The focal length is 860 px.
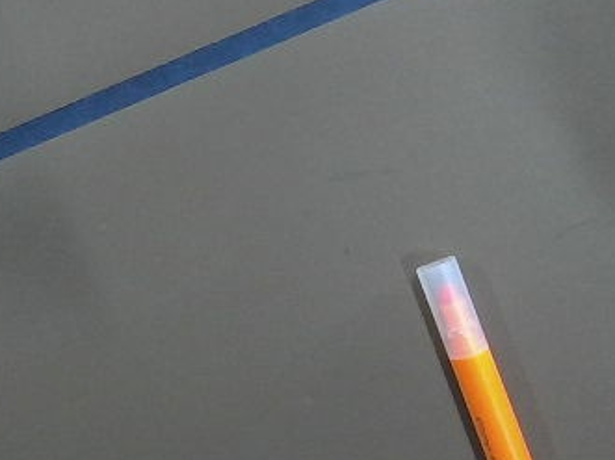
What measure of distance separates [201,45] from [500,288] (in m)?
0.15

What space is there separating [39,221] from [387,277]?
0.14 m

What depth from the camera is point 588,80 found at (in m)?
0.33

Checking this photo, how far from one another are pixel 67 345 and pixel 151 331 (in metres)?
0.03

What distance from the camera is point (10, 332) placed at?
13.24 inches

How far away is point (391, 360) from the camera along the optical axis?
33.8 centimetres

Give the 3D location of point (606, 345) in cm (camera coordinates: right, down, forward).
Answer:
(11.4, 4.4, 33.9)

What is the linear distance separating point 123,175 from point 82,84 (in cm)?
3.9

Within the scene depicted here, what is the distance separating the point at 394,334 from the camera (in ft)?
1.11

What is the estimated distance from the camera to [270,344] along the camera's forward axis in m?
0.34

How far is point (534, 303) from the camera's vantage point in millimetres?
338

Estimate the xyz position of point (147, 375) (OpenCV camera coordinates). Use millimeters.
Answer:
(-62, 56, 338)

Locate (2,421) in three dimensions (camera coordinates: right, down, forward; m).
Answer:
(-0.118, 0.075, 0.338)

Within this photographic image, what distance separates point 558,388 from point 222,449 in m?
0.13

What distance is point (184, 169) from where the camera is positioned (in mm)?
334

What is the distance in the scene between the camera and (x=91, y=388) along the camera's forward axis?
338 mm

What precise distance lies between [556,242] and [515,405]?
6.4 cm

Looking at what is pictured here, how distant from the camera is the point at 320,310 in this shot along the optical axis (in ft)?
1.11
